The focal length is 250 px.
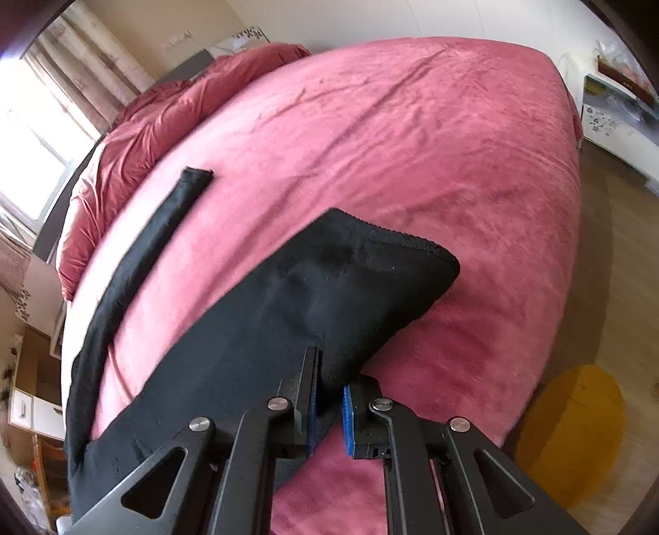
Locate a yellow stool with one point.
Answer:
(577,431)

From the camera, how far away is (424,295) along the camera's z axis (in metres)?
0.127

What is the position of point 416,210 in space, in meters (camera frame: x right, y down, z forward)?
(0.070, -0.058, 0.181)

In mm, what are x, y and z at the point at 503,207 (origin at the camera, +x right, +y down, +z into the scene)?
(135, -60, 151)

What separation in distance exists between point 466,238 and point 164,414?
0.945 ft

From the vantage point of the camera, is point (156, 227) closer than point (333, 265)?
No

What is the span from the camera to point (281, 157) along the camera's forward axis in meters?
0.302

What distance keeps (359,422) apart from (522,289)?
12.8 cm

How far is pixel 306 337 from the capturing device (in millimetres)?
152

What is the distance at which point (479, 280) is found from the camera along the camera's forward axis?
137 millimetres

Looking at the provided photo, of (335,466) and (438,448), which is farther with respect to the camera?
(335,466)

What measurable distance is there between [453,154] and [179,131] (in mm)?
1053

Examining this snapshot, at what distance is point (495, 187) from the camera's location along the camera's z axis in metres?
0.160

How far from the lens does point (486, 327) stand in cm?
12.3

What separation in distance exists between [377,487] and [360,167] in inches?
10.25

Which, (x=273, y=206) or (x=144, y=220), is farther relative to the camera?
(x=144, y=220)

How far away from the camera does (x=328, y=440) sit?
0.131m

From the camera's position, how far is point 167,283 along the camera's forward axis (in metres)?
0.278
